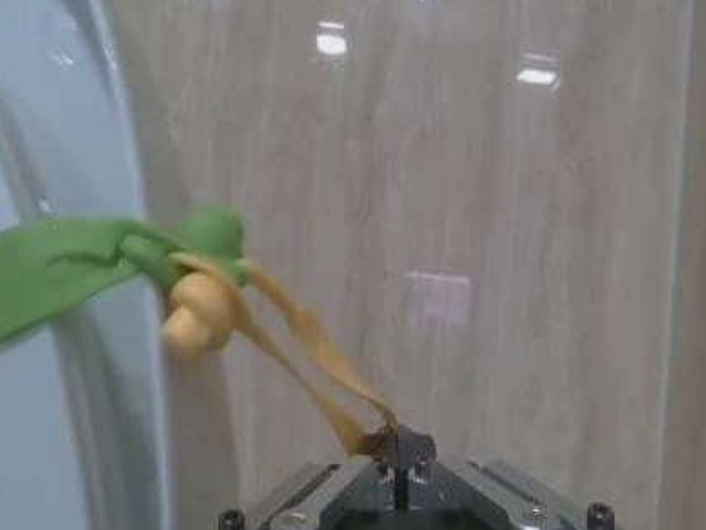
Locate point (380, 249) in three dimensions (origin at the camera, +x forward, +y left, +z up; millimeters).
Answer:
(602, -31, 12)

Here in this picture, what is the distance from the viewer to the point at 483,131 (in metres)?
0.599

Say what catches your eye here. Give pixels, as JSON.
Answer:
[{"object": "yellow-green band", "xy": [83, 266]}]

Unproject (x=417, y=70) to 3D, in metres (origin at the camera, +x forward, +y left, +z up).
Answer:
(0.605, -0.072, 0.161)

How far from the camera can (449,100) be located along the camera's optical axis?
602 mm

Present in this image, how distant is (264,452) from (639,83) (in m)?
0.505

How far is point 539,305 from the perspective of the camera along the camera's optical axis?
59.1 cm

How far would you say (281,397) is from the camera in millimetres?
569

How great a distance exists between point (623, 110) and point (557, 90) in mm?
75

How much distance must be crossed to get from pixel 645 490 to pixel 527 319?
18.9cm

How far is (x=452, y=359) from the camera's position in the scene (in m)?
0.594

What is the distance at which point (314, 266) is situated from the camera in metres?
0.604

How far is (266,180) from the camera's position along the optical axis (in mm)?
608

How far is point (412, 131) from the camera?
603 millimetres

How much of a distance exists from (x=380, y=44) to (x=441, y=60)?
69 mm
